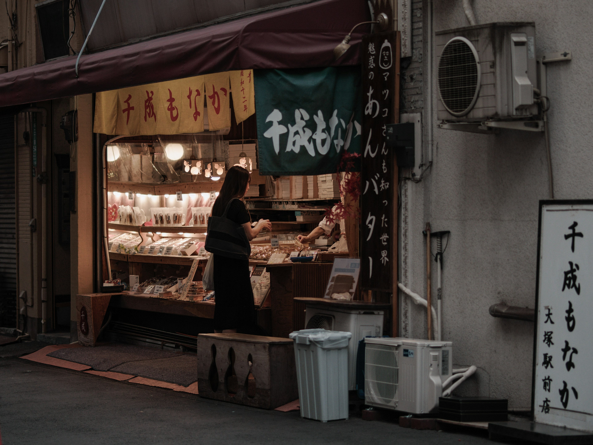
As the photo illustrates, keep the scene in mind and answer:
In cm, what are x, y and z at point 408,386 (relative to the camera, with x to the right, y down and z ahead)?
(103, 152, 632)

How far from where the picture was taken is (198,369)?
25.5 ft

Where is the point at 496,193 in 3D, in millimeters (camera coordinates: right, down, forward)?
(1924, -281, 6562)

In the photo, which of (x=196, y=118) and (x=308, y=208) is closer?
(x=196, y=118)

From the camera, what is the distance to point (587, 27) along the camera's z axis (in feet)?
19.5

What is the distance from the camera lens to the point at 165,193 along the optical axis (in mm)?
12273

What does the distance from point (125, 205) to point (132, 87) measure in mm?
2572

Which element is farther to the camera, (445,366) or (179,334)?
(179,334)

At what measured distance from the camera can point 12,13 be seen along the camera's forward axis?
498 inches

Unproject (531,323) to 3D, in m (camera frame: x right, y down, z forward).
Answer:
(2.14, 0.93, 6.24)

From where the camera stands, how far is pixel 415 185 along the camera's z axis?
7129 millimetres

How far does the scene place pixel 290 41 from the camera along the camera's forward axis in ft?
24.0

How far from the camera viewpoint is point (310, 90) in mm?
7355

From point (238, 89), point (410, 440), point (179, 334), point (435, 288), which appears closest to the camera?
point (410, 440)

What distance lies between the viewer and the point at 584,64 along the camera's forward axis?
5.97 m

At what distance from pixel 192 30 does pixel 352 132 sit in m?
3.66

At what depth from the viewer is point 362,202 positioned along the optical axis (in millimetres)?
7500

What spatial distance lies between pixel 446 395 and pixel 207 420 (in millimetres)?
2308

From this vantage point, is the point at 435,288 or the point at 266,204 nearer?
the point at 435,288

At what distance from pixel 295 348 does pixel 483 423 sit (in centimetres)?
189

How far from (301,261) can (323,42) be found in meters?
3.03

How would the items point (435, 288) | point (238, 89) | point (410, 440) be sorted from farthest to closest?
point (238, 89)
point (435, 288)
point (410, 440)

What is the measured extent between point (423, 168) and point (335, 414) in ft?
8.60
